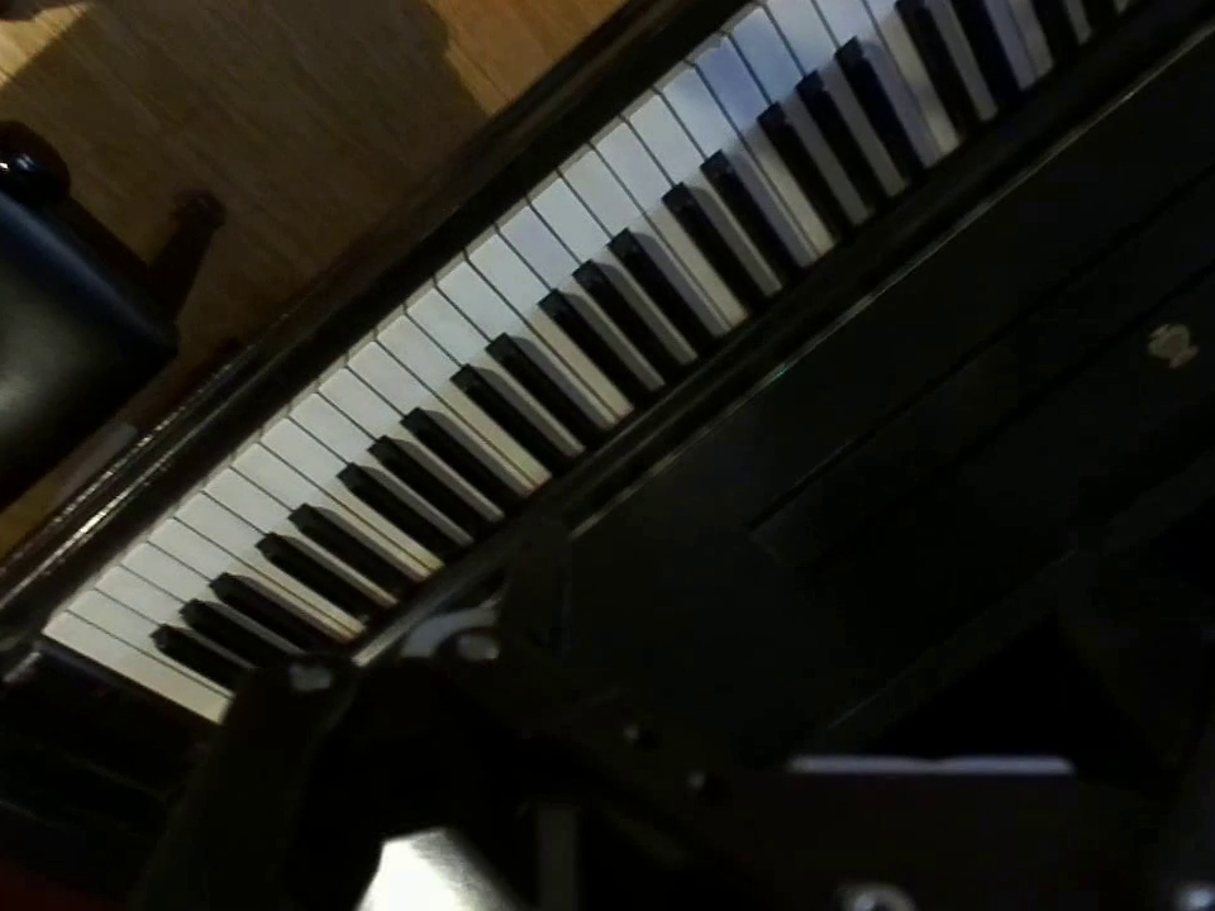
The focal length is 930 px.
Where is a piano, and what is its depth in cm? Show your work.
Position in the image: (889, 289)
Opposite edges: (576, 53), (709, 728)
Apparent size = √((709 − 576)² + (728 − 53)²) = 688 px
Physical size ≈ 40.4 cm
Depth = focal length × physical size ÷ apparent size = 930 × 40.4 ÷ 688 = 54.6 cm
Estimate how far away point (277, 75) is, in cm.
111.9
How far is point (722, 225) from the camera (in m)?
0.54
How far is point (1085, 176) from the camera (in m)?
0.51
